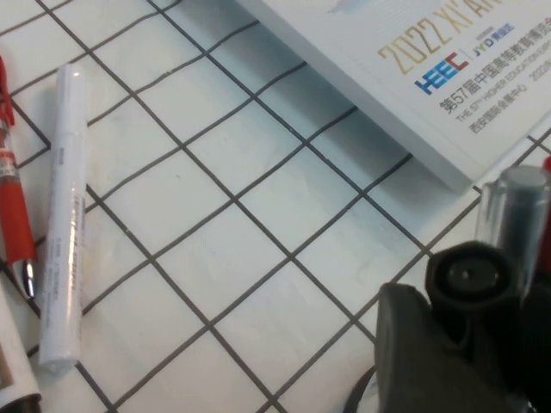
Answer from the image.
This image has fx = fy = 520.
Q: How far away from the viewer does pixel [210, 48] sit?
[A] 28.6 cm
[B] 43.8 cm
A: [A]
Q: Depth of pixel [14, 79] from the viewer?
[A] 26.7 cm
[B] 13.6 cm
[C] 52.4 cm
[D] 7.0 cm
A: [A]
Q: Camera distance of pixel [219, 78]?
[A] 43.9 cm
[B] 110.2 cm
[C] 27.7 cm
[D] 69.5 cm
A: [C]
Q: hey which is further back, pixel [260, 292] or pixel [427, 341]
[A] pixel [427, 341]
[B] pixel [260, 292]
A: [B]
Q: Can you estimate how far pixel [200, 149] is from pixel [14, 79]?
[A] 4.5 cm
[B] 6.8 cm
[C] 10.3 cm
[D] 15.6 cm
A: [C]
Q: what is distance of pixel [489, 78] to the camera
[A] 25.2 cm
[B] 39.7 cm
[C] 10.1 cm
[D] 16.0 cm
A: [A]
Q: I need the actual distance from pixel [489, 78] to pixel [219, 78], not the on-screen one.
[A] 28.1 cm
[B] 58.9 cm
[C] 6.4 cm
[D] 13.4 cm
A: [D]
